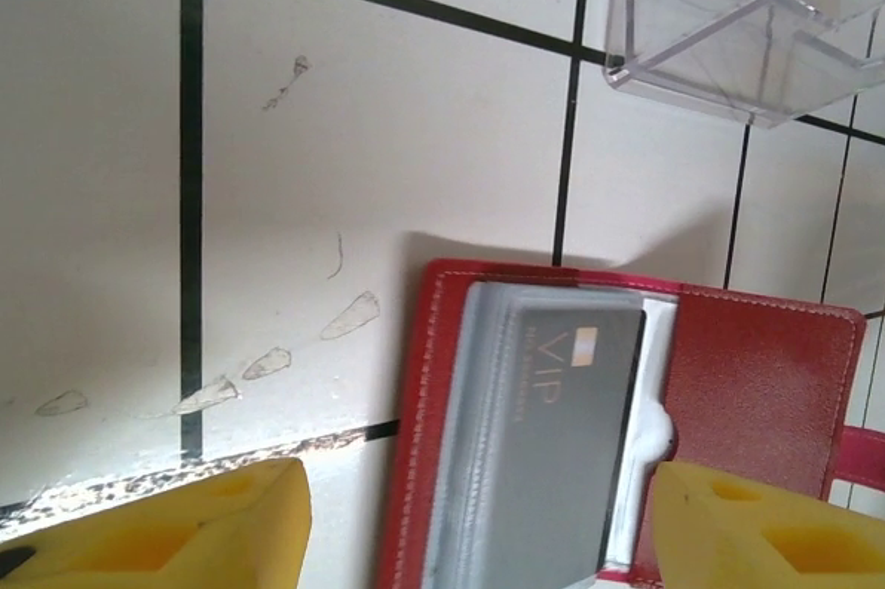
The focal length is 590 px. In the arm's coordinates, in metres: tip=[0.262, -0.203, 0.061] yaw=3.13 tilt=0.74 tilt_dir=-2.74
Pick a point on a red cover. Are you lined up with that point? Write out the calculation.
Red cover: at (761, 374)
Going straight down, the gripper lands at: (330, 392)
Error right in the picture: about 0.129 m
Error up in the picture: about -0.015 m (as if seen from straight overhead; perspective puts the point's pixel above the landing spot)
Picture right, in the arm's axes = (cos(yaw), sin(yaw)) = (cos(3.13), sin(3.13)) = (-1.000, 0.012)
Picture up, in the arm's axes = (-sin(yaw), cos(yaw)) = (-0.012, -1.000)
Move = error right * picture right + error up * picture up = 0.129 * (-1.000, 0.012) + (-0.015) * (-0.012, -1.000) = (-0.129, 0.017) m
Target = tip + move = (0.262, -0.203) + (-0.129, 0.017) = (0.133, -0.186) m
Distance to move = sqrt((-0.129)^2 + 0.017^2) = 0.130 m
Lined up (within 0.02 m)? 0.130 >= 0.02, so no
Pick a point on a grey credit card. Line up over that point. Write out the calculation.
Grey credit card: at (569, 353)
Going straight down, the gripper lands at: (330, 392)
Error right in the picture: about 0.061 m
Error up in the picture: about 0.002 m
Picture right, in the arm's axes = (cos(yaw), sin(yaw)) = (cos(3.13), sin(3.13)) = (-1.000, 0.012)
Picture up, in the arm's axes = (-sin(yaw), cos(yaw)) = (-0.012, -1.000)
Move = error right * picture right + error up * picture up = 0.061 * (-1.000, 0.012) + 0.002 * (-0.012, -1.000) = (-0.061, -0.001) m
Target = tip + move = (0.262, -0.203) + (-0.061, -0.001) = (0.201, -0.204) m
Distance to move = sqrt((-0.061)^2 + (-0.001)^2) = 0.061 m
Lined up before the move (within 0.02 m)? 0.061 >= 0.02, so no
